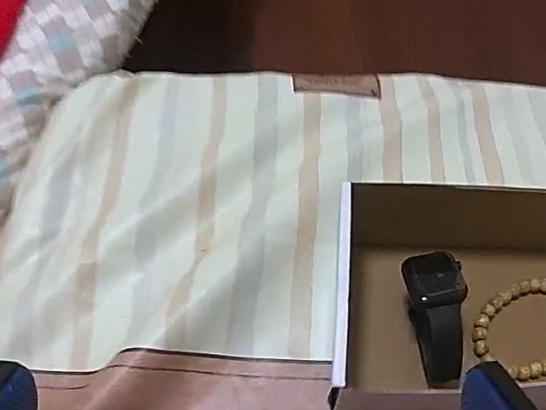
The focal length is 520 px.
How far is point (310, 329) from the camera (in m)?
0.319
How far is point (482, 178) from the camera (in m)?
0.367
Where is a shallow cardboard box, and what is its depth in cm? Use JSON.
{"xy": [507, 236], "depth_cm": 31.6}
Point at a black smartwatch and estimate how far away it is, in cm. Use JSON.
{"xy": [437, 290], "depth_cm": 27.3}
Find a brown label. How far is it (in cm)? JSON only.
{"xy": [306, 83], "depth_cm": 43.0}
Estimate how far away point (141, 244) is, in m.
0.360
